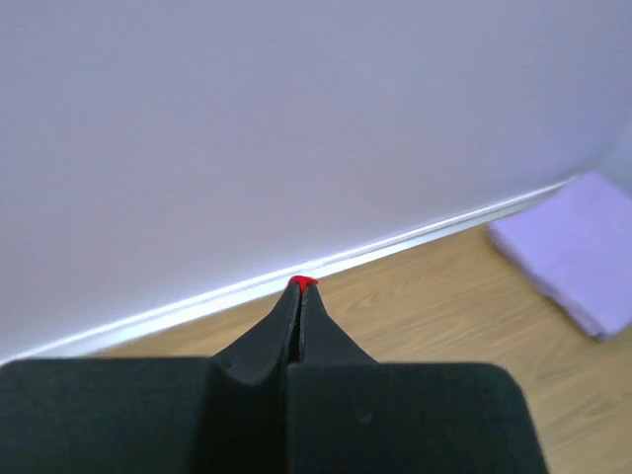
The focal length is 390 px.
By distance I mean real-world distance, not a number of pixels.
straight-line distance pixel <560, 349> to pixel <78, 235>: 0.615 m.
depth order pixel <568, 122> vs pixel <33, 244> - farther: Pixel <568, 122>.
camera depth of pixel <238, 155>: 0.412 m.
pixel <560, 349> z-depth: 0.517 m.
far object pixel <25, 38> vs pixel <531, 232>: Pixel <531, 232>.
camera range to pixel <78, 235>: 0.416 m.
